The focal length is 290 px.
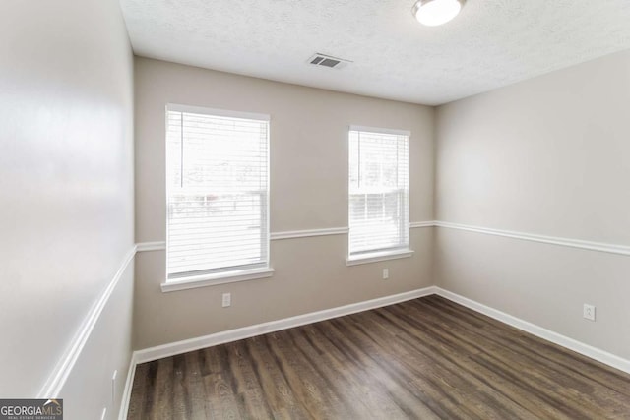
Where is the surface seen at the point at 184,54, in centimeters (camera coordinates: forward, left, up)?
(240, 108, 128)

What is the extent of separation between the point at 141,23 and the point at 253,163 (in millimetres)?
1345

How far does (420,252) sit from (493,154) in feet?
4.93

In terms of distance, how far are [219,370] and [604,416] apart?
107 inches

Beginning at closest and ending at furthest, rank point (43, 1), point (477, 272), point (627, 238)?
point (43, 1) < point (627, 238) < point (477, 272)

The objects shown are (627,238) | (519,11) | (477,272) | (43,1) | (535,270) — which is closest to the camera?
(43,1)

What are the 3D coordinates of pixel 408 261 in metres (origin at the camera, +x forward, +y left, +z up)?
(3.88, -1.24, -0.68)

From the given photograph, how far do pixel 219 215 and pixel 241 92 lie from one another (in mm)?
1201

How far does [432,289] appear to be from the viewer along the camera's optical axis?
406 cm

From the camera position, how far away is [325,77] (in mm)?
2881

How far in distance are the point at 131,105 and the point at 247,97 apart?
3.30 ft

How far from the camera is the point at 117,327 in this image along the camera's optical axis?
65.8 inches

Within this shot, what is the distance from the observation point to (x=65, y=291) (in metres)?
0.85

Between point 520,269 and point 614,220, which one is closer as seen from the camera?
point 614,220

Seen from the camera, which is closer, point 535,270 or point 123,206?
point 123,206

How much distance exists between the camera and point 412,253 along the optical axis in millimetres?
3908

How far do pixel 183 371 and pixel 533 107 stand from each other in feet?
13.3

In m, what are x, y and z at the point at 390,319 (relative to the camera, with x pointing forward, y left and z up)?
(3.31, -0.86, -1.24)

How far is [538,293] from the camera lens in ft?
9.61

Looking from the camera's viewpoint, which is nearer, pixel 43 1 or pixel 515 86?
pixel 43 1

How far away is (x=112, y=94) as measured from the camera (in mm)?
1519

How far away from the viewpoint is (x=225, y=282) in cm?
278

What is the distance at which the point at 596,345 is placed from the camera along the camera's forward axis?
253 cm
